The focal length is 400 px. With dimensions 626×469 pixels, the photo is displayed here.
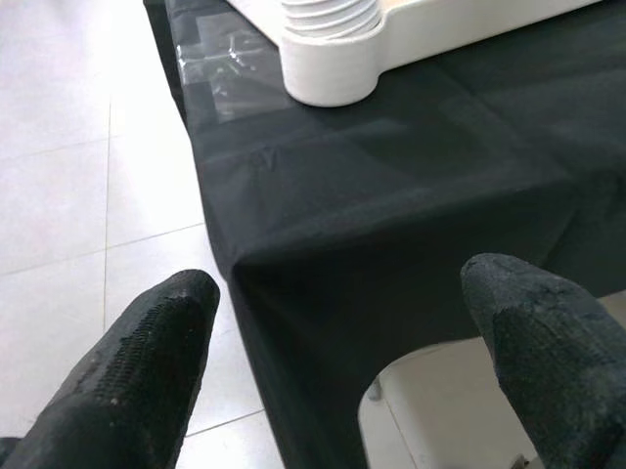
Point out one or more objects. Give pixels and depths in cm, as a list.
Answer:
- black cloth [390, 187]: 19.9 cm

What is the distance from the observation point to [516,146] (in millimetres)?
212

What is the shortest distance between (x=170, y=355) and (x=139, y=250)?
1110 millimetres

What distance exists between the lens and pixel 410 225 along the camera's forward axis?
0.612 ft

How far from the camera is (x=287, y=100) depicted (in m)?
0.250

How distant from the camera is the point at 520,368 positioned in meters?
0.073

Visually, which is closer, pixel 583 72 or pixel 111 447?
pixel 111 447

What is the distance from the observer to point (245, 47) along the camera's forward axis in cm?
30.1

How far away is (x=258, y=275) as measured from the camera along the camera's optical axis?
181 millimetres

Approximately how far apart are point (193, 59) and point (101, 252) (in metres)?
0.952

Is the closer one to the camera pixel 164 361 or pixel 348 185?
pixel 164 361

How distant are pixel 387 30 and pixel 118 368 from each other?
23.5 cm

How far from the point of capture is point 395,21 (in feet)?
0.769

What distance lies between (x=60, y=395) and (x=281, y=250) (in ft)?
0.404

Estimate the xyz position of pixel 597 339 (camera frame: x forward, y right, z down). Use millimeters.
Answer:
(63, 44, 16)

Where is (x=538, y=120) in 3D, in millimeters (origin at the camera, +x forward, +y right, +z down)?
(225, 126, -66)

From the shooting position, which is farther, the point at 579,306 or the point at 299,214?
the point at 299,214

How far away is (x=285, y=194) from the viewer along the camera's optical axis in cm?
19.9
